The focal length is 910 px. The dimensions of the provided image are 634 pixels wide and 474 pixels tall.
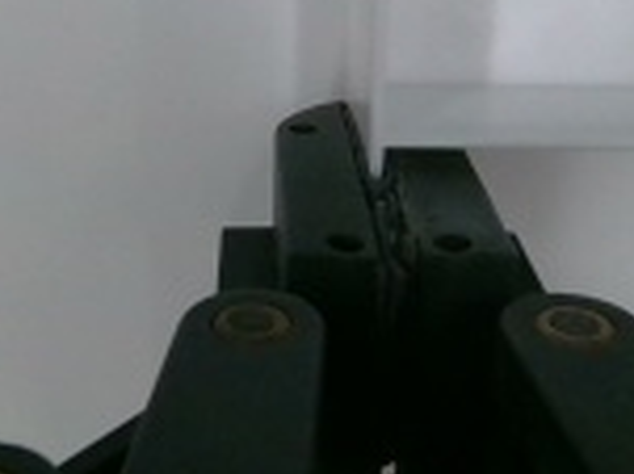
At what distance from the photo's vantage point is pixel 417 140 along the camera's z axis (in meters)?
0.125

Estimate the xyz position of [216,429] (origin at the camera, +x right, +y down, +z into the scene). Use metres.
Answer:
(-0.007, 0.013, 0.064)

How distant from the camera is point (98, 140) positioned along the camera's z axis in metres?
0.181

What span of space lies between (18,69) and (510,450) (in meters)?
0.134

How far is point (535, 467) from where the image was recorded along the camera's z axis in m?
0.073

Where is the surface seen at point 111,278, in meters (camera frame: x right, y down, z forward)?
(-0.043, 0.008, 0.189)

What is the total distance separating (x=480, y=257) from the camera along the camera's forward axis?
8.6cm

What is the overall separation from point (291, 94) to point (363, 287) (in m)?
0.096

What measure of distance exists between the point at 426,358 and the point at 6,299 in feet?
0.421

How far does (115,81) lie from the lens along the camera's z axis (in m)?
0.177

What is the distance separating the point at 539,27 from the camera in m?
0.171

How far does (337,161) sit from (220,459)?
0.062 meters

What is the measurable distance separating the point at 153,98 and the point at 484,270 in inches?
4.28

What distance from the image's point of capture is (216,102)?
17.8 cm

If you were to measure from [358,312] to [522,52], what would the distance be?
3.99 inches

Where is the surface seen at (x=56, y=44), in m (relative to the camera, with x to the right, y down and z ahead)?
(-0.051, -0.038, 0.175)

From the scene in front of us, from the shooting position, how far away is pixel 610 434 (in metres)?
0.065

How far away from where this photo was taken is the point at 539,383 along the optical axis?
0.232 feet
